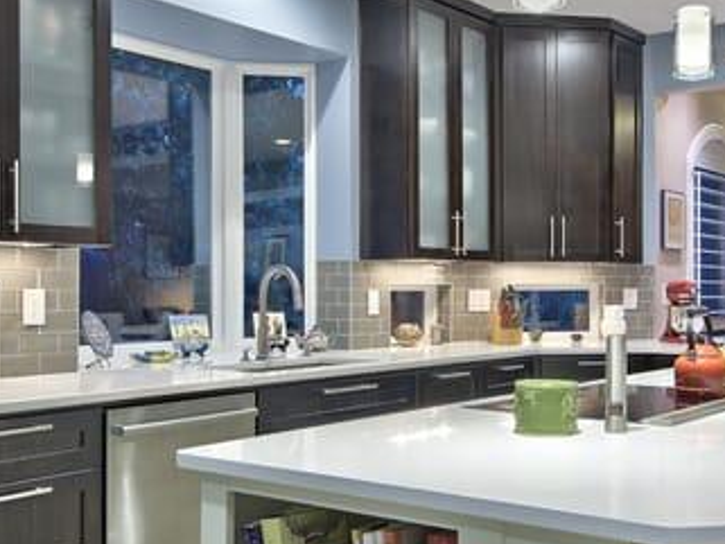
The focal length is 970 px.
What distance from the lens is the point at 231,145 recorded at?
4.58m

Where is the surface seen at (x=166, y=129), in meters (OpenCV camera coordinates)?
(-0.84, -0.62, 4.36)

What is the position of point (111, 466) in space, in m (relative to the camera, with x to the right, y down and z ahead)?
(-0.73, 0.57, 2.93)

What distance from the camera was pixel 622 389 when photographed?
2.03 meters

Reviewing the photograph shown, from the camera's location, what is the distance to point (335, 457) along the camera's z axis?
1.80 metres

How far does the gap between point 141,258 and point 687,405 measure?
2554mm

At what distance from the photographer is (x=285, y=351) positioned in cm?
425

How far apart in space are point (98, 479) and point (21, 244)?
2.59 ft

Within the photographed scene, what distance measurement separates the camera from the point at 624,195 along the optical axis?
5.29m

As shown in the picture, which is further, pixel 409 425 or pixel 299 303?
pixel 299 303

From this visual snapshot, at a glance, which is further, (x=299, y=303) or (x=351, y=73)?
(x=351, y=73)

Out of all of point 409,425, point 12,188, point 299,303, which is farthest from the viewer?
point 299,303

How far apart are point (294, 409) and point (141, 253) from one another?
111 centimetres

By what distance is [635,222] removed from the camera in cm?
535

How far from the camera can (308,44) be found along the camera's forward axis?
4.44 meters

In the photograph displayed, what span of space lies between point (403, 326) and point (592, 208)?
129 centimetres

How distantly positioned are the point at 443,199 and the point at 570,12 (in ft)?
4.14

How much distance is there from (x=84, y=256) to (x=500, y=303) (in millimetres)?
2181

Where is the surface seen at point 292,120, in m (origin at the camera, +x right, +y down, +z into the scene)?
(-0.33, -0.73, 4.78)

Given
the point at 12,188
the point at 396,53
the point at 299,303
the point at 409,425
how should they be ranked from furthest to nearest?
the point at 396,53 > the point at 299,303 > the point at 12,188 > the point at 409,425

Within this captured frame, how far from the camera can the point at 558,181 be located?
5.14 metres

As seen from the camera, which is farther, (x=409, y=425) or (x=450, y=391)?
(x=450, y=391)

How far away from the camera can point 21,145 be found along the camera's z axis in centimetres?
312
